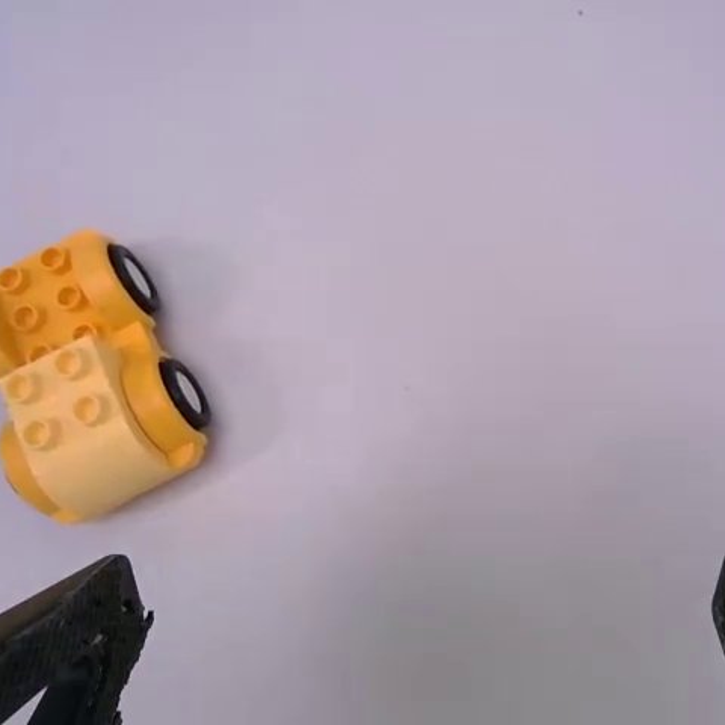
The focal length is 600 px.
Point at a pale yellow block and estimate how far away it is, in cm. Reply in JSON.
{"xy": [92, 459], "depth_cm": 17.8}
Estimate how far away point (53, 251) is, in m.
0.207
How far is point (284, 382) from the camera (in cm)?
22.2
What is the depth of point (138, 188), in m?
0.239
